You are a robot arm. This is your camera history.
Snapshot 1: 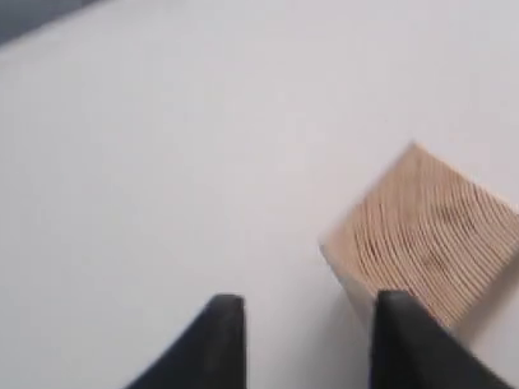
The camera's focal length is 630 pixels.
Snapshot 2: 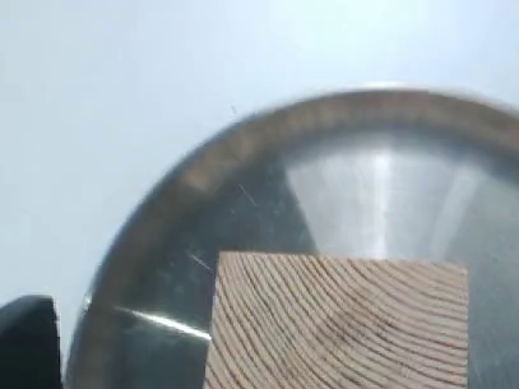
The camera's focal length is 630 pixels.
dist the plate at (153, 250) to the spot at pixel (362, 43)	13.9 centimetres.
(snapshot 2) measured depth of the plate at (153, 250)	29.0 centimetres.
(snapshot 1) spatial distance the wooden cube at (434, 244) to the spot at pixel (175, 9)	36.1 centimetres.
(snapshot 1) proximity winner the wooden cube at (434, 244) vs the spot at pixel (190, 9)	The wooden cube at (434, 244).
